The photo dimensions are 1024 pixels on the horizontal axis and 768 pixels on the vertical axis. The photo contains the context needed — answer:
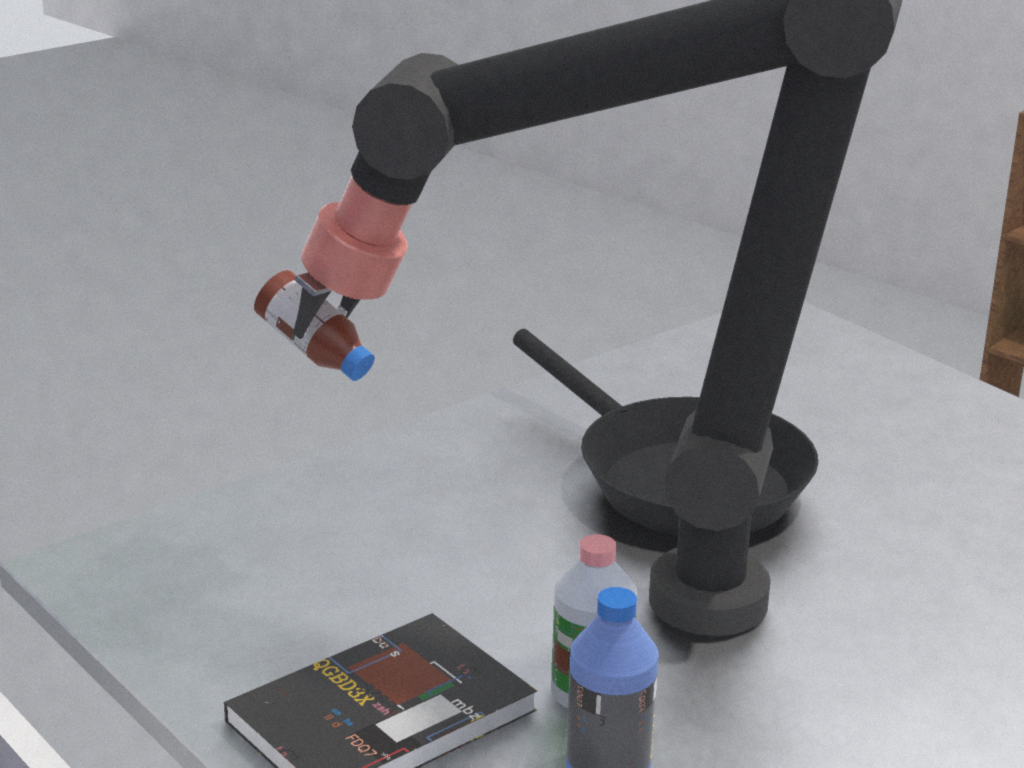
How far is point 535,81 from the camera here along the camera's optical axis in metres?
1.495

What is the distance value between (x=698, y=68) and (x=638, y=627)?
44.0 cm

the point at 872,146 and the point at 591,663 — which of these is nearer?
the point at 591,663

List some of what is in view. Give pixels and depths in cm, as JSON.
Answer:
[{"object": "bottle", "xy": [612, 688], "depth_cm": 141.1}]

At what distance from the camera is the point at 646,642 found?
4.672 ft

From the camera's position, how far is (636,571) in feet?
5.752

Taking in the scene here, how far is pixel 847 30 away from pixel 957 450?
2.330 ft

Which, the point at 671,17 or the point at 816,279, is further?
the point at 816,279

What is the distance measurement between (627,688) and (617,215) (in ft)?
11.447

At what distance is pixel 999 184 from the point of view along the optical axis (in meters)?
4.173

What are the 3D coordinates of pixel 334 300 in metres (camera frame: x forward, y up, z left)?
(4.314, 0.195, 0.414)

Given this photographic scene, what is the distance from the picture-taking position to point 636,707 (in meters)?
1.424

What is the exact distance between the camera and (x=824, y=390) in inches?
82.76

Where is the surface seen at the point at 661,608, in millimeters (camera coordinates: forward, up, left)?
(1671, -203, -135)

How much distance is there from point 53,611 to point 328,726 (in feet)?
1.074

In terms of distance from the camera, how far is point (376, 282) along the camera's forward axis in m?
1.617

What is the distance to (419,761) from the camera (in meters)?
1.486

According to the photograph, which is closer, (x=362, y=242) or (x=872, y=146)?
(x=362, y=242)
